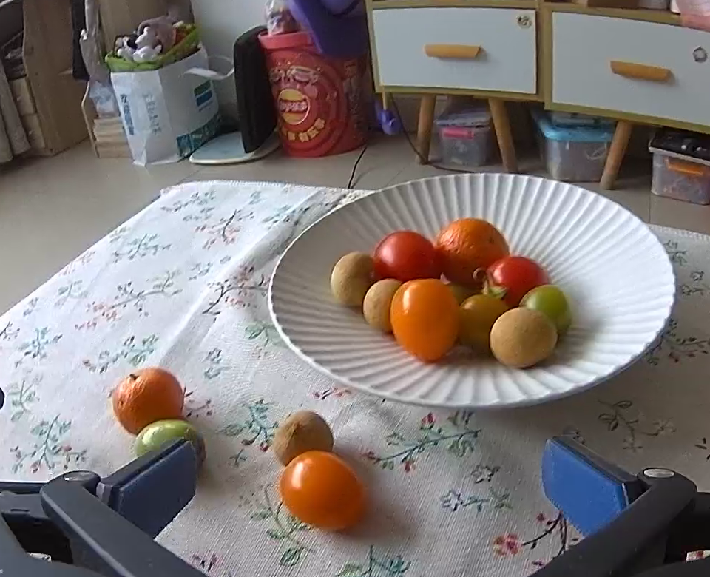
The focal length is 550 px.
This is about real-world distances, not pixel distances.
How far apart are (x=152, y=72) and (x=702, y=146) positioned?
4.633 ft

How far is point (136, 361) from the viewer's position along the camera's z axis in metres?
0.316

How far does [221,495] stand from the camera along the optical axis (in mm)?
230

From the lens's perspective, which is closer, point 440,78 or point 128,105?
point 440,78

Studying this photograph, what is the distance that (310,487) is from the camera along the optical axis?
201 millimetres

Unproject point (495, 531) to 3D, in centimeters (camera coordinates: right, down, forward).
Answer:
(5.5, 9.5, 19.6)

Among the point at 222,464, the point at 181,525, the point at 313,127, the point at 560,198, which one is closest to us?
the point at 181,525

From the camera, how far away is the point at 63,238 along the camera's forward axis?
1.321 metres

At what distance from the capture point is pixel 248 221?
447mm

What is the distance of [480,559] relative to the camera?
0.614ft

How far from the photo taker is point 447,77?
1130mm

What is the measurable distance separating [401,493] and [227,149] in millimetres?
1469

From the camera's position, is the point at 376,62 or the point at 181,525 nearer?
the point at 181,525

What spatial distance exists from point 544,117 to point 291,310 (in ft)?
3.546

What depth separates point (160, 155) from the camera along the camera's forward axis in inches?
63.28

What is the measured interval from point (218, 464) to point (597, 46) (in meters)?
1.045

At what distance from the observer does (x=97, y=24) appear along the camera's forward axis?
1454 mm

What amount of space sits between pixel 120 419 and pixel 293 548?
0.369 feet

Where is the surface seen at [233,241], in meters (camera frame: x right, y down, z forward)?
(-0.095, -0.037, 0.423)

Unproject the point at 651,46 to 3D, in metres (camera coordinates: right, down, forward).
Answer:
(0.570, -0.479, 0.884)

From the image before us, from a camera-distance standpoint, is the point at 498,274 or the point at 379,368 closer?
the point at 379,368

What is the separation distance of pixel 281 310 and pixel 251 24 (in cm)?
154.9

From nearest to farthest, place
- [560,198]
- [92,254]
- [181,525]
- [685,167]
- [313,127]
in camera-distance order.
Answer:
[181,525], [560,198], [92,254], [685,167], [313,127]
